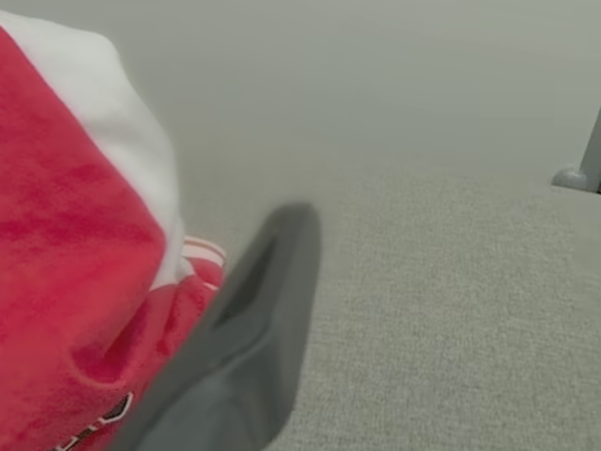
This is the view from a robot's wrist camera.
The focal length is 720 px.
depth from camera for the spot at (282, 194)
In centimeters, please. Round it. 41 centimetres.
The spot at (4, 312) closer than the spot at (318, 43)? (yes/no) Yes.
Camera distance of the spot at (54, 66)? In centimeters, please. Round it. 24 centimetres.
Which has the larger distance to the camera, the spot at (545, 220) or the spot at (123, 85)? The spot at (545, 220).
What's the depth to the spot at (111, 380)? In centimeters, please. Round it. 23 centimetres.
